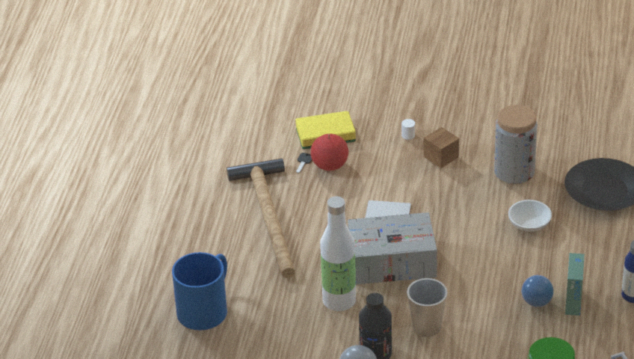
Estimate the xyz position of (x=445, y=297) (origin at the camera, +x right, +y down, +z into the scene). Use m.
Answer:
(0.222, 0.204, 3.342)

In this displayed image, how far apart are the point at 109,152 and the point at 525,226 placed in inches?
33.16

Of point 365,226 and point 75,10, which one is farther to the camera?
point 75,10

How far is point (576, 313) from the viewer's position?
3415 millimetres

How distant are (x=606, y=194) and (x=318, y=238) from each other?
555 millimetres

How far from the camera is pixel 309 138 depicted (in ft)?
12.411

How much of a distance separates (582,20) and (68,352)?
1384mm

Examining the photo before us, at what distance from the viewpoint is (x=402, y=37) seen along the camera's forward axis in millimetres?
4074

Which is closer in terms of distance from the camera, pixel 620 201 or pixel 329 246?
pixel 329 246

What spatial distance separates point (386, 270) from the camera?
3481 mm

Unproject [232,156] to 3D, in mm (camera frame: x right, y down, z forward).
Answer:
(-165, -45, 3787)

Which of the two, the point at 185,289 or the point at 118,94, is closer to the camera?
the point at 185,289

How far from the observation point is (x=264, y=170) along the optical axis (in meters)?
3.724

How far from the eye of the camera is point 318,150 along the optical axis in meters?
3.706

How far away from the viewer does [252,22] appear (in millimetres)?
4130

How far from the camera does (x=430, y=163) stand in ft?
12.312

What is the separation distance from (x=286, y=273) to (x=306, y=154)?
352 millimetres
